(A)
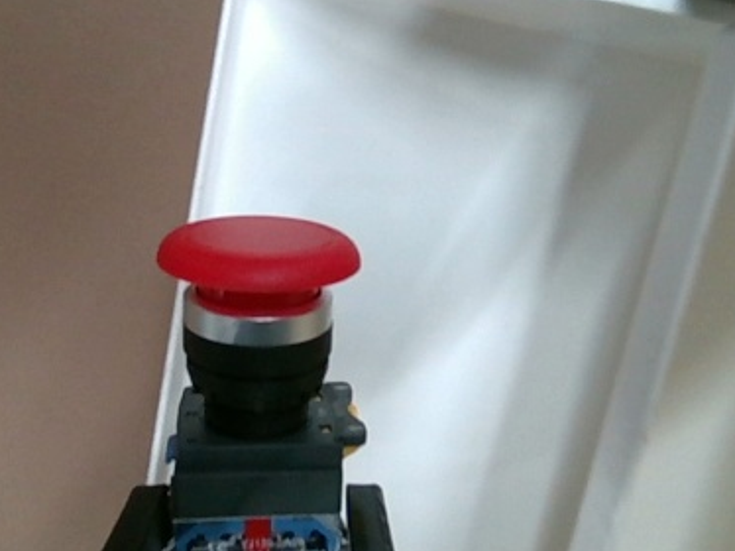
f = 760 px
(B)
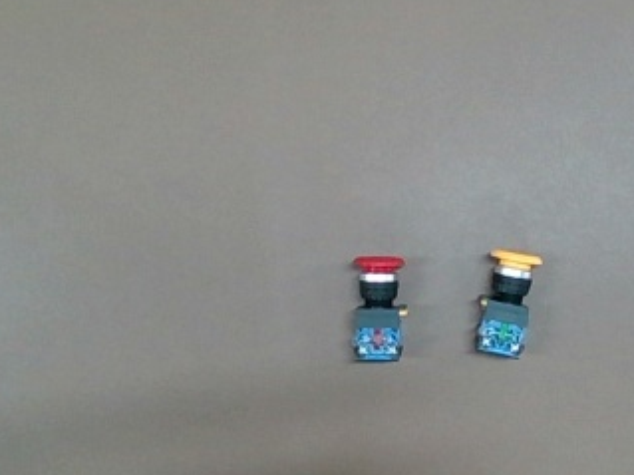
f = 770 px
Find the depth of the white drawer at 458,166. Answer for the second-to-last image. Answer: 217 millimeters
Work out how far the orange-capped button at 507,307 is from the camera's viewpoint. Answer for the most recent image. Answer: 554 millimeters
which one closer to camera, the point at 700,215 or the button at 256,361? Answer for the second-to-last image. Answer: the button at 256,361
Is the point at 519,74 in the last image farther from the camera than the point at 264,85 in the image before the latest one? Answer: yes
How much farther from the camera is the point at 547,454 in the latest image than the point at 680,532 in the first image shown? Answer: 365 millimeters
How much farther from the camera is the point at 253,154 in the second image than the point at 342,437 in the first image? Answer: 465 millimeters
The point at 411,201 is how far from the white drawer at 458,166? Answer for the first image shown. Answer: 17 millimeters
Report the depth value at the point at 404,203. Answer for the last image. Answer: 597 millimeters
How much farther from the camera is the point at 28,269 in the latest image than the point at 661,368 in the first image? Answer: 434 millimeters
